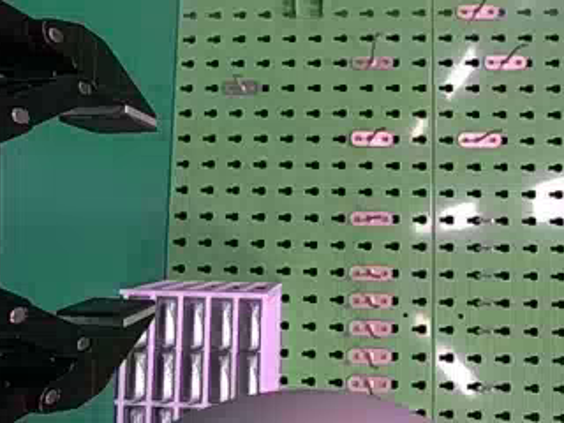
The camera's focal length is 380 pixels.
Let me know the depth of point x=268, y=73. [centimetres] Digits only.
73.8
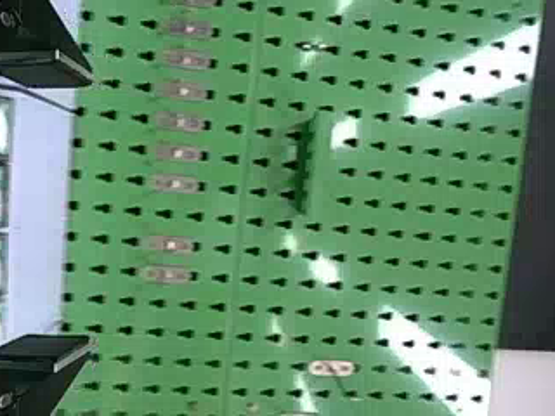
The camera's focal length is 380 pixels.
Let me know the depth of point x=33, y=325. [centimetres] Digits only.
50.7
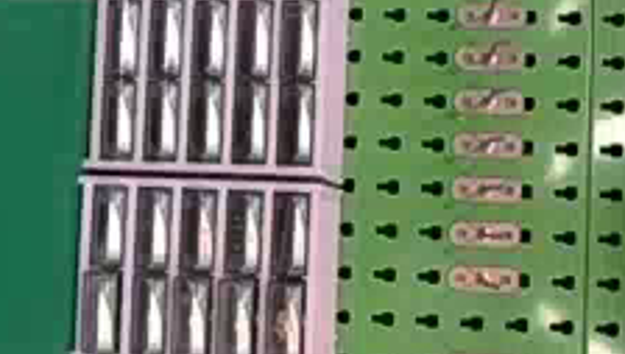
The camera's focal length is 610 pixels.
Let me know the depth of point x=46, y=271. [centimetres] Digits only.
53.6
